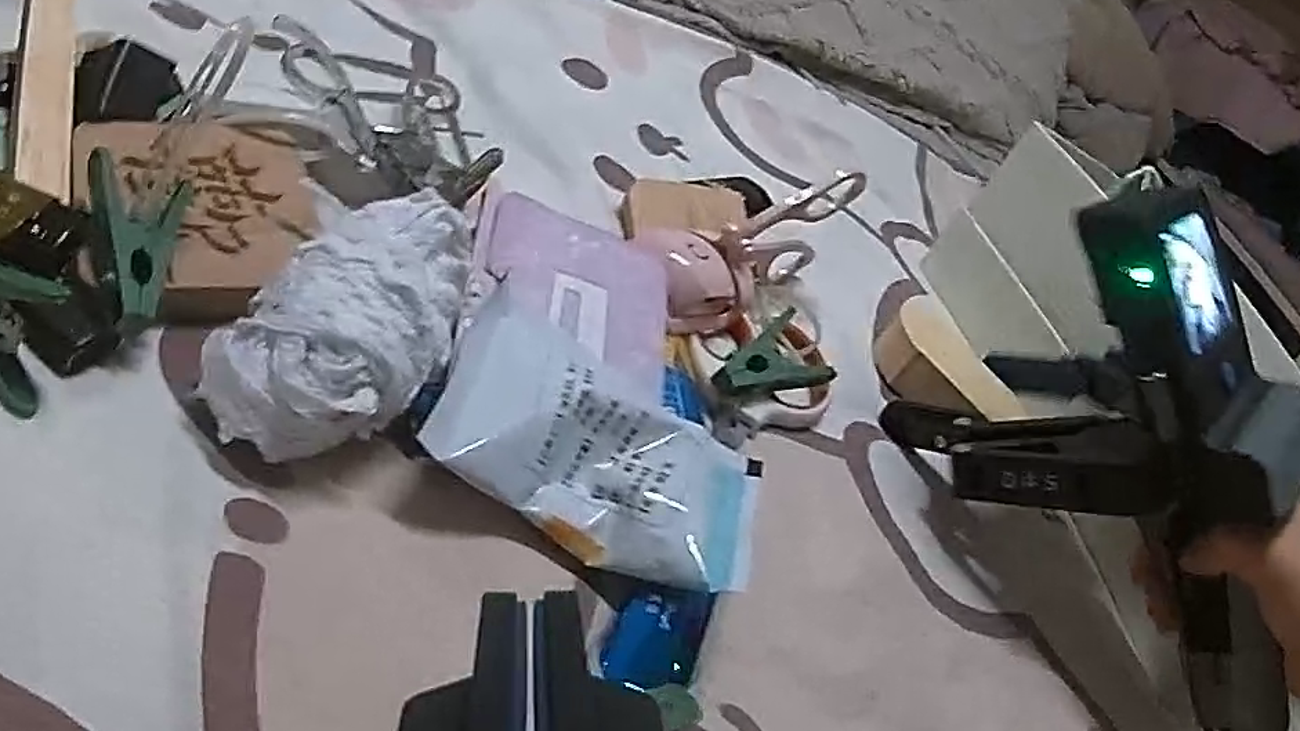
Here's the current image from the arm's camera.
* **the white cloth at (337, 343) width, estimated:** 42 mm.
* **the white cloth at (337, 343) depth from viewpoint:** 183 mm.
